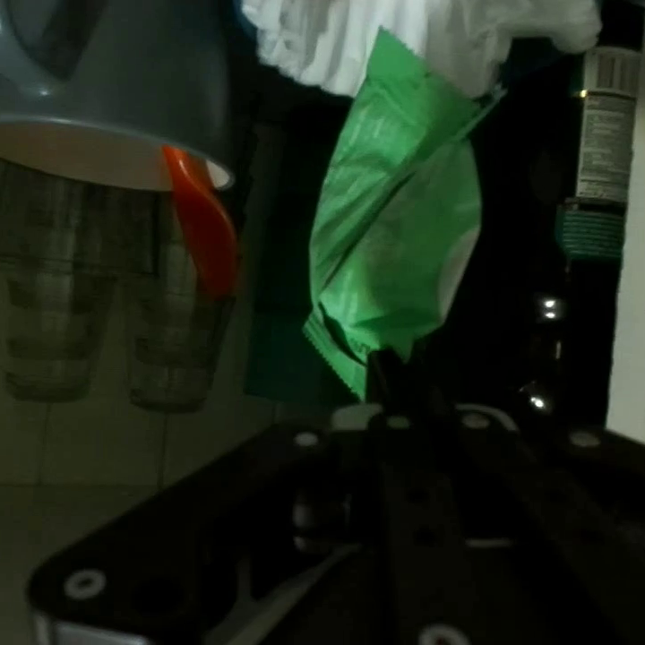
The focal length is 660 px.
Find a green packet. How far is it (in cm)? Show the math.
Location: (400, 198)
Edges: (341, 378), (446, 80)
Size in the image = sqrt((446 - 341)**2 + (378 - 80)**2) = 316 px
Actual size ~ 7.5 cm
Depth = focal length * actual size / size in the image = 660 * 7.5 / 316 = 15.7 cm
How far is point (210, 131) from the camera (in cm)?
22.5
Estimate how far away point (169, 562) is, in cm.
9.0
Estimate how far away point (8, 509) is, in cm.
39.3
